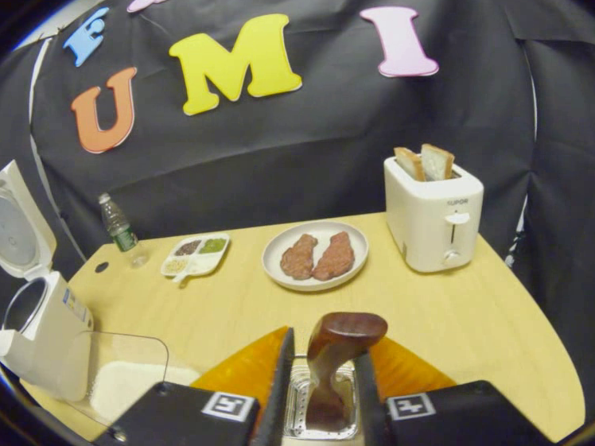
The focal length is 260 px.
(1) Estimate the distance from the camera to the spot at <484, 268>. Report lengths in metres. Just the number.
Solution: 0.362
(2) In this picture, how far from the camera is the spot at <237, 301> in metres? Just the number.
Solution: 0.434
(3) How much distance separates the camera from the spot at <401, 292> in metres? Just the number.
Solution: 0.373
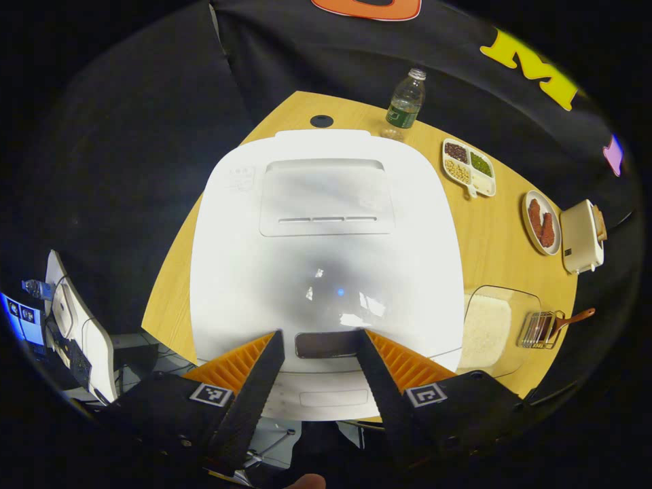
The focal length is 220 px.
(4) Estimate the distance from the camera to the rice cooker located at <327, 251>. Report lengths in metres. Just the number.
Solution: 0.157
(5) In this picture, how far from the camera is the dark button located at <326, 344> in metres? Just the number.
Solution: 0.140
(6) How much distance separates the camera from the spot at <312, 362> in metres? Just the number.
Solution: 0.137
